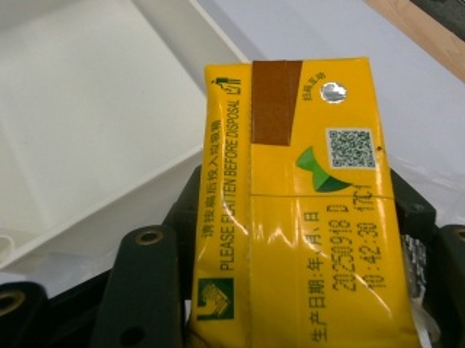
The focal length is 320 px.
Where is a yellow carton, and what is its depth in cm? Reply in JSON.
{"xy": [300, 279], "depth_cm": 6.7}
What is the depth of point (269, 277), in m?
0.067
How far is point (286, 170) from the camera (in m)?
0.077
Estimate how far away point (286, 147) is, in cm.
7.9
